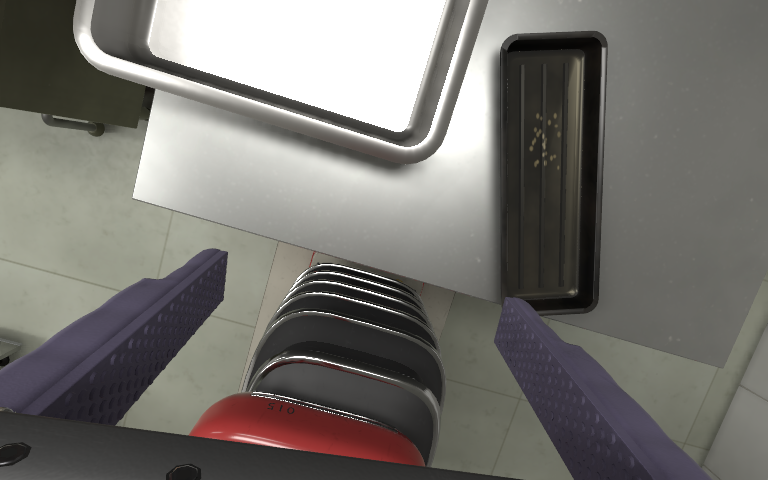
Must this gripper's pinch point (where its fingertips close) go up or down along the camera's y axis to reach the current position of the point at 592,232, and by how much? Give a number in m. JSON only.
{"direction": "up", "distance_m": 0.035}

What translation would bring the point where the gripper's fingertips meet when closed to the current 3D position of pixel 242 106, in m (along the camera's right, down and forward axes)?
(-0.113, -0.142, 0.173)

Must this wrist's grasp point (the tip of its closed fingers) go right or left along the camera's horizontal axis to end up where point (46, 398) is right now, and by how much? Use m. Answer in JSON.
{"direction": "left", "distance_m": 0.060}

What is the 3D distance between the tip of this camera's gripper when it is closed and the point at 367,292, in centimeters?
72.7

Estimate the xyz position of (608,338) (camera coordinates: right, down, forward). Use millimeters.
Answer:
(722, 317, 1419)

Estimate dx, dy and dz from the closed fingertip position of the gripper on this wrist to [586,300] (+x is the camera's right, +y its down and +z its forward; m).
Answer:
(0.222, 0.037, 0.258)

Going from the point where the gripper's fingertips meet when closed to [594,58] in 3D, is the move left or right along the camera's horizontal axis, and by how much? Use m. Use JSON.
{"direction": "right", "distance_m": 0.212}

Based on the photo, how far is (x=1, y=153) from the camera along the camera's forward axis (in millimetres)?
1261

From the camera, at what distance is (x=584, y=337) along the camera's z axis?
4.644ft

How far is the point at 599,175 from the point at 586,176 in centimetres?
1.8

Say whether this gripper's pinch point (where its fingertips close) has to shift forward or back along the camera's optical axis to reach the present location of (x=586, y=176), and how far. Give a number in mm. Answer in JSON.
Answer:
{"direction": "forward", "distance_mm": 245}

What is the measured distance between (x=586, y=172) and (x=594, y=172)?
13mm

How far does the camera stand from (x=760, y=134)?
18.25 inches

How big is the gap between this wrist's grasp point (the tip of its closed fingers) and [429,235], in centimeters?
27.1

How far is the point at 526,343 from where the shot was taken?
177 millimetres

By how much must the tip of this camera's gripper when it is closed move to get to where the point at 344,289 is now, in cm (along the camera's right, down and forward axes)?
(-7.4, 7.6, 71.4)

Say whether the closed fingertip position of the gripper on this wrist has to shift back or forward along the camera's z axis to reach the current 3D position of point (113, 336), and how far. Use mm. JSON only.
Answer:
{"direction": "back", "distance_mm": 91}

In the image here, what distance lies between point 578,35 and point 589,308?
268 mm

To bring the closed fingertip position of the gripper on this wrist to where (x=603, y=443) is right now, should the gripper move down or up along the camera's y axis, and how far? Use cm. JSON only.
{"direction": "down", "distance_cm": 2.8}

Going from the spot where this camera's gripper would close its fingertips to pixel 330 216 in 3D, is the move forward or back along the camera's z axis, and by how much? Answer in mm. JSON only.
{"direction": "forward", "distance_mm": 256}
